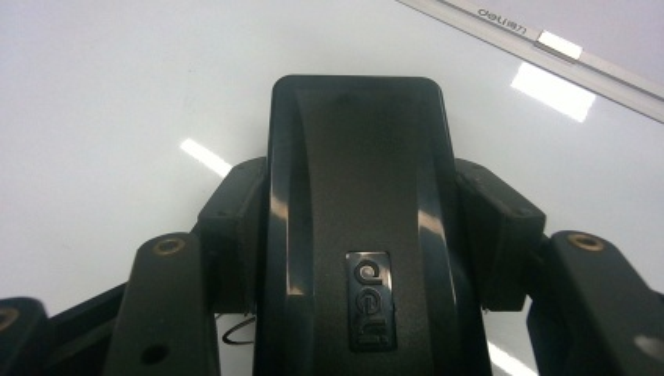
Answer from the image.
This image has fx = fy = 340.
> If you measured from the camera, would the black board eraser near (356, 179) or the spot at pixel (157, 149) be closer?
The black board eraser near (356, 179)
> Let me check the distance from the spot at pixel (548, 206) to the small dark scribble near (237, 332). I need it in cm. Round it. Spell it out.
Eleven centimetres
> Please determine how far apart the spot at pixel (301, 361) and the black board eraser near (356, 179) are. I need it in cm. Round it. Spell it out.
Four centimetres
